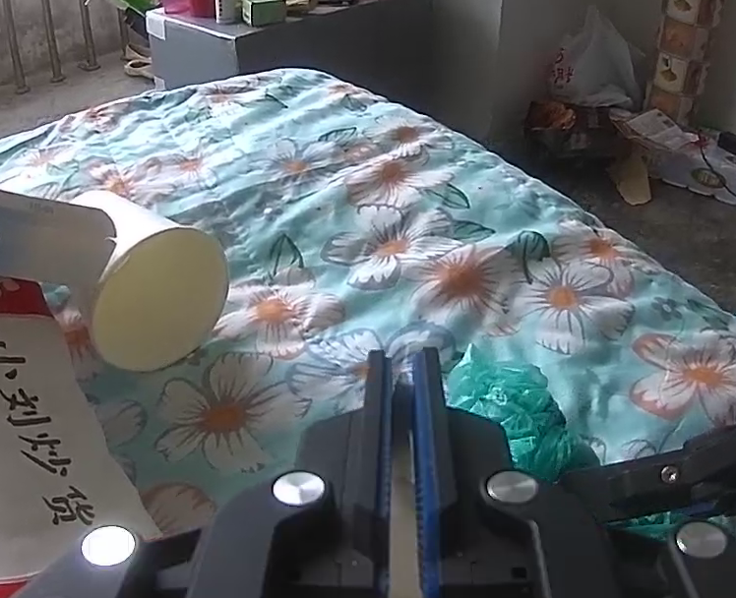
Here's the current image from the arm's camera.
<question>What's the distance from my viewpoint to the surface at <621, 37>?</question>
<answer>That's 142.7 centimeters.</answer>
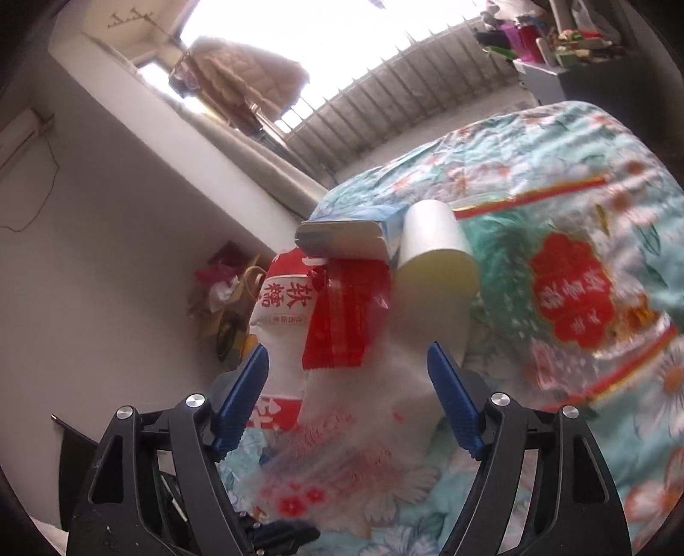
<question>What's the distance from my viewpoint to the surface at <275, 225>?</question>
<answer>That's 118.9 centimeters.</answer>
